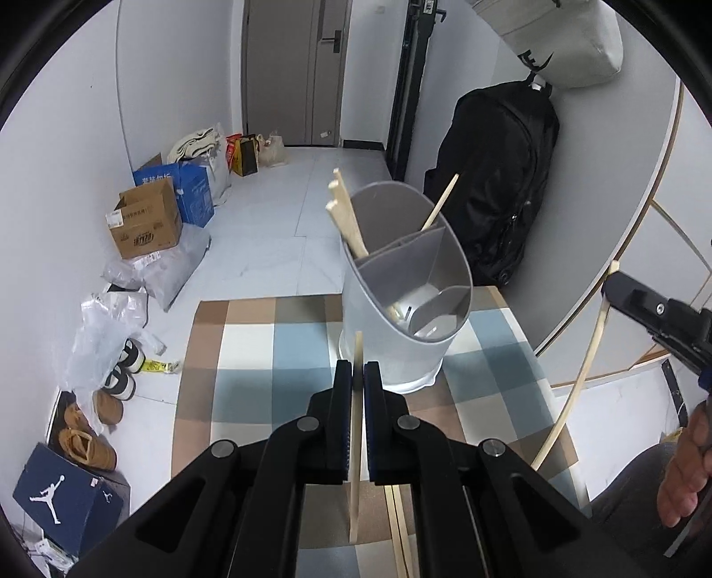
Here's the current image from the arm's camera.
Depth reading at point (446, 343) in cm?
Answer: 20.9
what is distance of point (355, 85) to the camera
Answer in cm.
Answer: 169.8
i need the depth for point (193, 356)
Answer in cm.
Answer: 27.3
Which lies at a shorter distance from the camera: point (588, 307) or point (181, 361)?
Answer: point (588, 307)
Please tell me the depth of point (457, 448) as seen from the camera. Answer in cm.
Answer: 6.9
